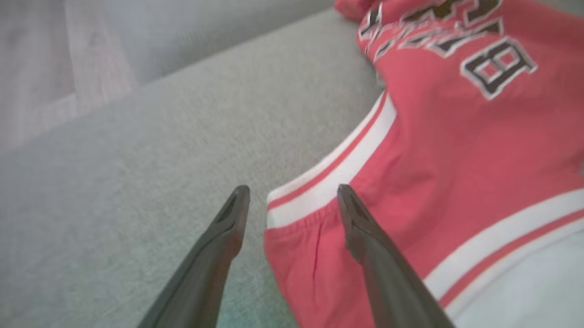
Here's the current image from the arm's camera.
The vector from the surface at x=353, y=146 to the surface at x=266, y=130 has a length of 3 inches.
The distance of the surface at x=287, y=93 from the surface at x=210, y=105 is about 3 inches.
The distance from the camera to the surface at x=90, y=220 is 5 inches.
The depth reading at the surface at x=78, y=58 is 39 inches.
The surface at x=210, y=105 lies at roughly 8 inches from the camera.
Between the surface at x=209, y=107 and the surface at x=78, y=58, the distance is 51 inches.
